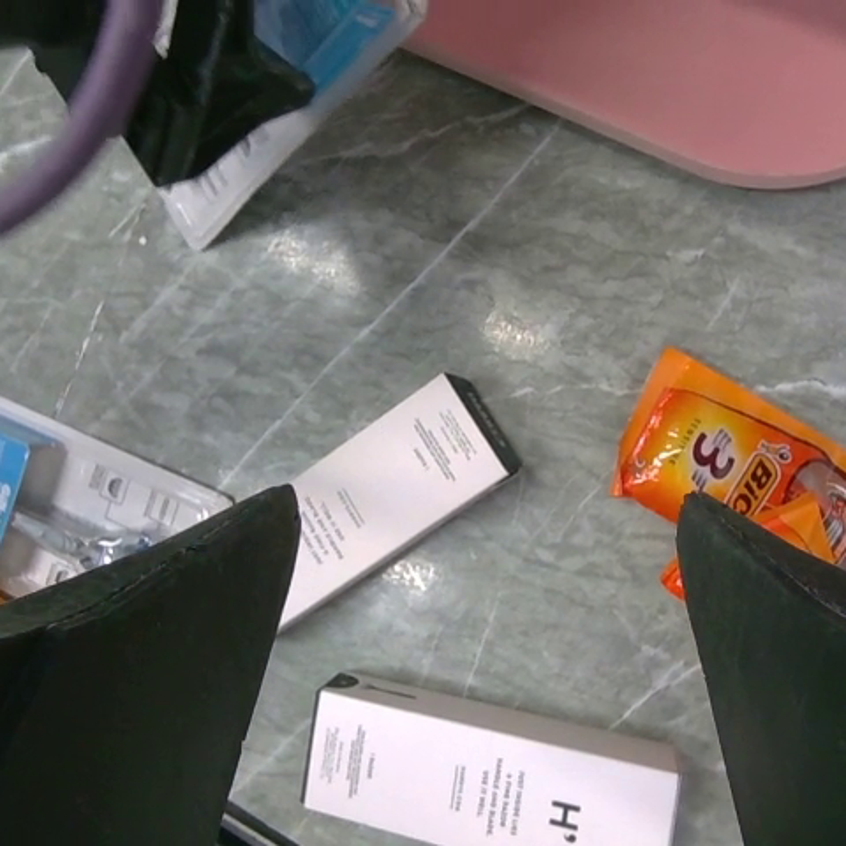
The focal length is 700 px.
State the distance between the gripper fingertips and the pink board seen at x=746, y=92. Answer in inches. 9.9 inches
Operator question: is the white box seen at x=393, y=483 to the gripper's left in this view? yes
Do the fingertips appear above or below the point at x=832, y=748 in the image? above
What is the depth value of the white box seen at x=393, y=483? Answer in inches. 12.6 inches
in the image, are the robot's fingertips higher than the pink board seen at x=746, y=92 no
